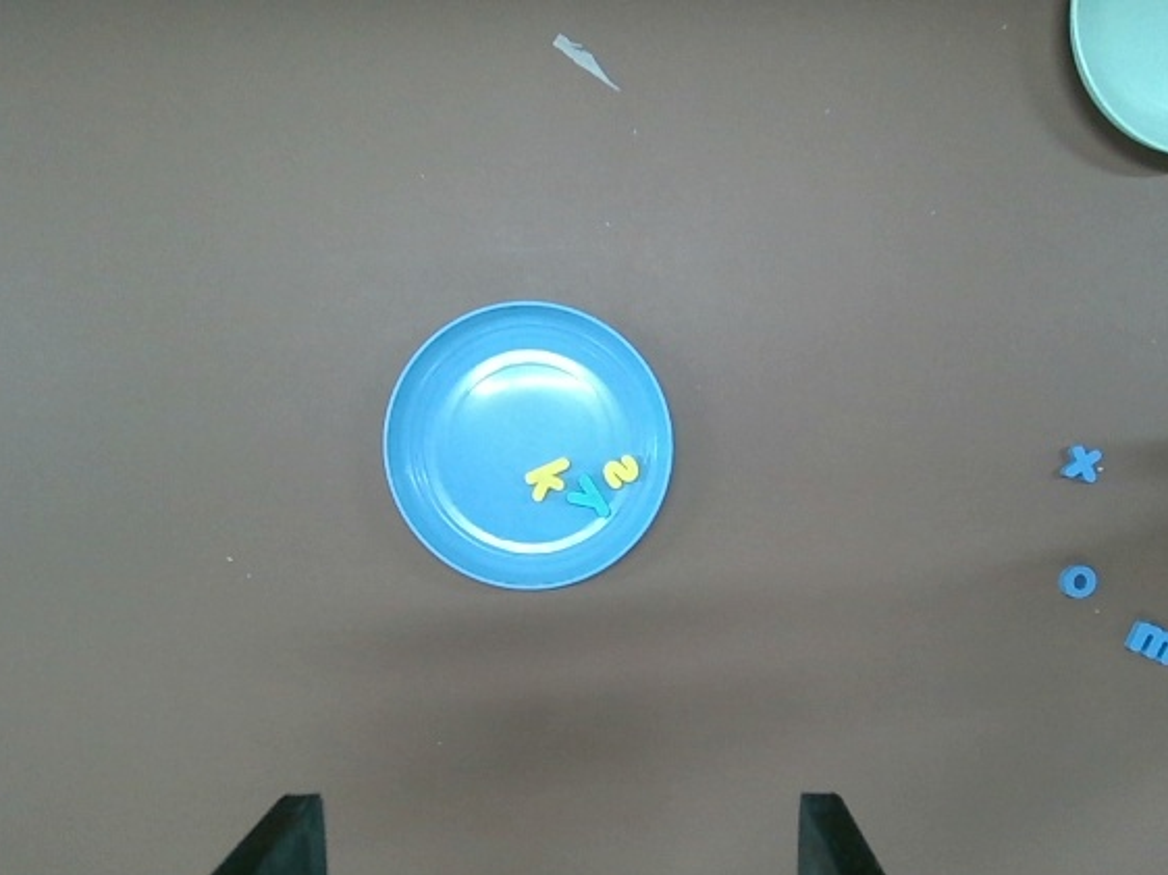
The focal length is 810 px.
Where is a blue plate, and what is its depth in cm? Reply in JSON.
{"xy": [528, 435], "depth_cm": 57.1}
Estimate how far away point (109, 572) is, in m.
0.57
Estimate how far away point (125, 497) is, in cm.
57.0
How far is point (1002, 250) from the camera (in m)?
0.58
